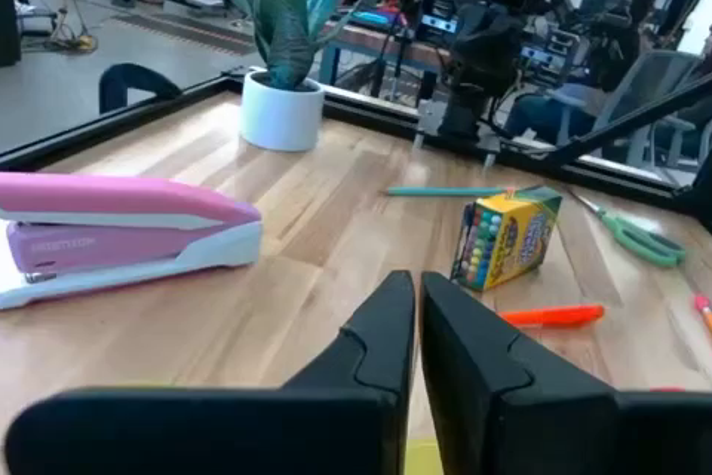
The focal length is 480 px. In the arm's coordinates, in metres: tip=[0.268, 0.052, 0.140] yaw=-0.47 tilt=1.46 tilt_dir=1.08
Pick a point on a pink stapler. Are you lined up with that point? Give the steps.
Pink stapler: at (104, 230)
Spot straight below the gripper: below the picture
Gap right in the picture ≈ -0.164 m
Gap up in the picture ≈ 0.173 m
Picture right, in the arm's axes = (cos(yaw), sin(yaw)) = (cos(-0.47), sin(-0.47)) = (0.892, -0.453)
Picture up, in the arm's axes = (-sin(yaw), cos(yaw)) = (0.453, 0.892)
Move = gap right × picture right + gap up × picture up = -0.164 × (0.892, -0.453) + 0.173 × (0.453, 0.892) = (-0.068, 0.229) m
Target = tip + move = (0.268, 0.052) + (-0.068, 0.229) = (0.200, 0.281) m
Distance to move = √((-0.068)² + 0.229²) = 0.239 m
Lined up (within 0.02 m)? 0.239 ≥ 0.02, so no
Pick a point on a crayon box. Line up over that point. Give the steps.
Crayon box: at (511, 217)
Spot straight below the gripper: below the picture
Gap right in the picture ≈ 0.117 m
Gap up in the picture ≈ 0.261 m
Picture right, in the arm's axes = (cos(yaw), sin(yaw)) = (cos(-0.47), sin(-0.47)) = (0.892, -0.453)
Picture up, in the arm's axes = (-sin(yaw), cos(yaw)) = (0.453, 0.892)
Move = gap right × picture right + gap up × picture up = 0.117 × (0.892, -0.453) + 0.261 × (0.453, 0.892) = (0.223, 0.180) m
Target = tip + move = (0.268, 0.052) + (0.223, 0.180) = (0.491, 0.232) m
Distance to move = √(0.223² + 0.180²) = 0.287 m
Lined up before moving (within 0.02 m)? 0.287 ≥ 0.02, so no
